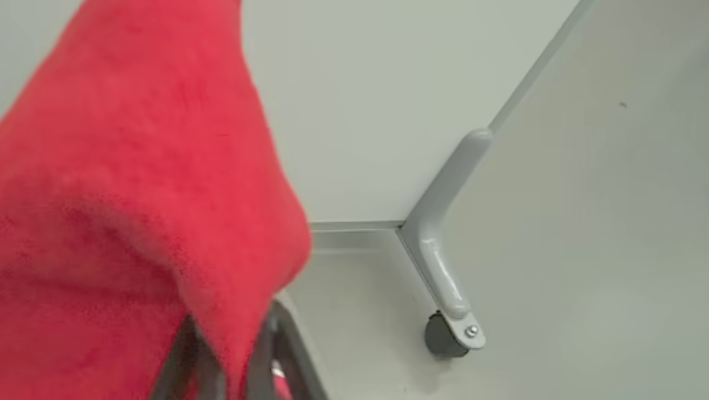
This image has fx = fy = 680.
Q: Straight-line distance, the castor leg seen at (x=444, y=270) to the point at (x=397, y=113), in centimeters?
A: 23.1 centimeters.
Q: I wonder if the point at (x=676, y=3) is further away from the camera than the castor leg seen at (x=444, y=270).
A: Yep.
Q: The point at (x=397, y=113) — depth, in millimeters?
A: 813 millimeters.
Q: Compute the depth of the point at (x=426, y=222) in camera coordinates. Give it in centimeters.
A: 92.8 centimeters.
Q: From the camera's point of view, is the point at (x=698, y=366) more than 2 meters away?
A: Nope.
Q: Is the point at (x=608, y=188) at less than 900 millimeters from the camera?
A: Nope.
